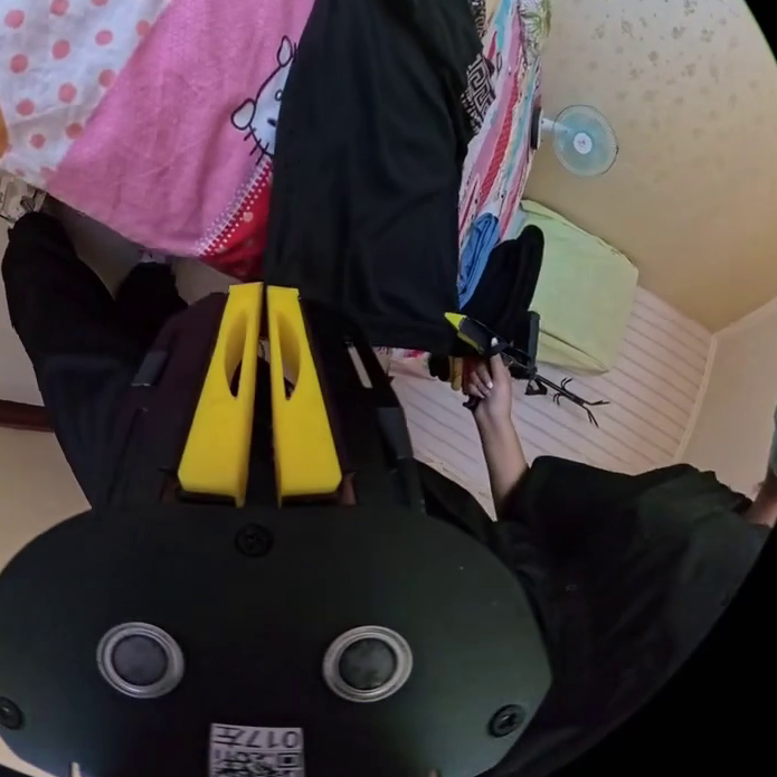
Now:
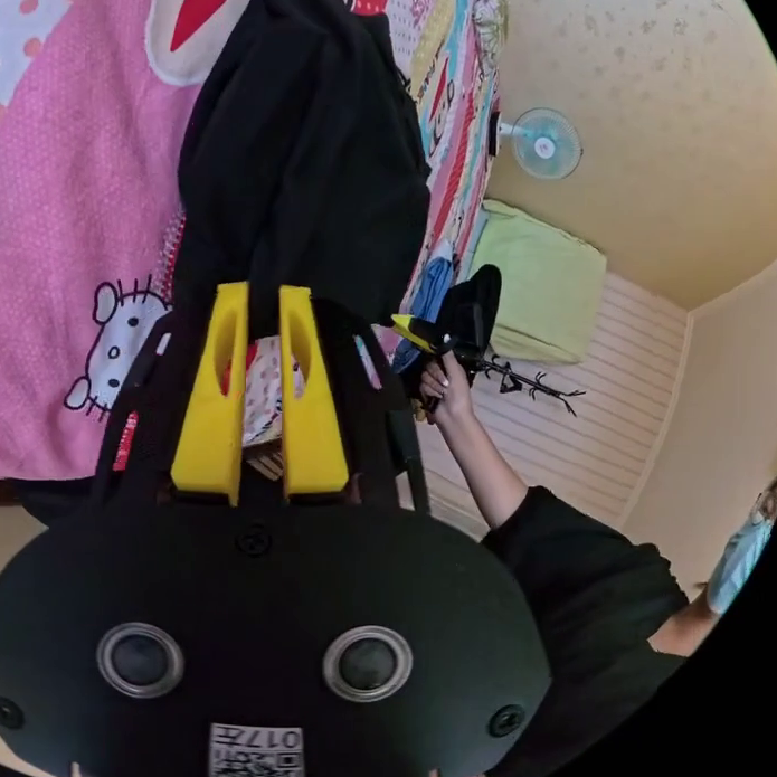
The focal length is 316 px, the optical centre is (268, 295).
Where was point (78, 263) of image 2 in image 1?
[273, 16]
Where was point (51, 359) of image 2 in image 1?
[237, 67]
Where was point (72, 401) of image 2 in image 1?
[234, 118]
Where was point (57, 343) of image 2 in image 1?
[245, 58]
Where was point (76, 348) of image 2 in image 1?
[254, 72]
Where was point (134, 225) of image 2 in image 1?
[306, 18]
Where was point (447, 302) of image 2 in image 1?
[493, 257]
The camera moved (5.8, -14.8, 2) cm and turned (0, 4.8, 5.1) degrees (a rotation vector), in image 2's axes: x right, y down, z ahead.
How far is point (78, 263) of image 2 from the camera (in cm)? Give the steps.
Same point in image 1: (273, 16)
Lens distortion: too large to triangulate
Depth: about 12.1 cm
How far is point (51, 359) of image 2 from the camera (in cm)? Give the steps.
Same point in image 1: (237, 67)
Lens distortion: too large to triangulate
Depth: about 12.1 cm
